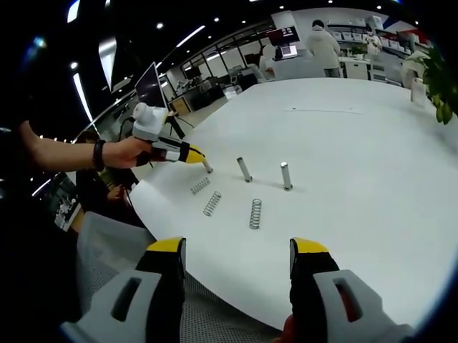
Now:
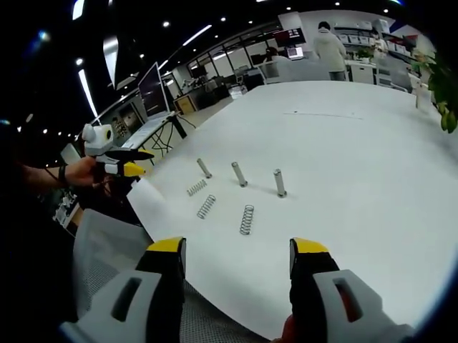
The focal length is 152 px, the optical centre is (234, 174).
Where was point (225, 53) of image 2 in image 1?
[219, 54]
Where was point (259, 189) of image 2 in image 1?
[264, 183]
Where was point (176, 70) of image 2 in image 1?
[170, 72]
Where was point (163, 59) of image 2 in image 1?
[157, 61]
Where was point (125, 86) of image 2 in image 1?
[120, 89]
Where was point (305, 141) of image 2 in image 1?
[306, 136]
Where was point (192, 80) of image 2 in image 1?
[187, 81]
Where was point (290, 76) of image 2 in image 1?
[284, 74]
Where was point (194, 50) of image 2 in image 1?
[187, 51]
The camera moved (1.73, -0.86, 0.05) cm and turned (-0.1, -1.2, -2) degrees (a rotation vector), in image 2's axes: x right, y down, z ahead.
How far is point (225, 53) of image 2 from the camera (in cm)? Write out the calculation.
Match in image 1: (219, 54)
Lens distortion: too large to triangulate
Depth ≈ 407.8 cm
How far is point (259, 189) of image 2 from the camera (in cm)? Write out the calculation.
Match in image 1: (264, 183)
Lens distortion: small
Without the rotation = (264, 183) rotated by (0.1, 1.2, 2) degrees = (267, 184)
Parallax in x = 267 - 259 = 8 px, too small to triangulate
Depth ≈ 29.5 cm
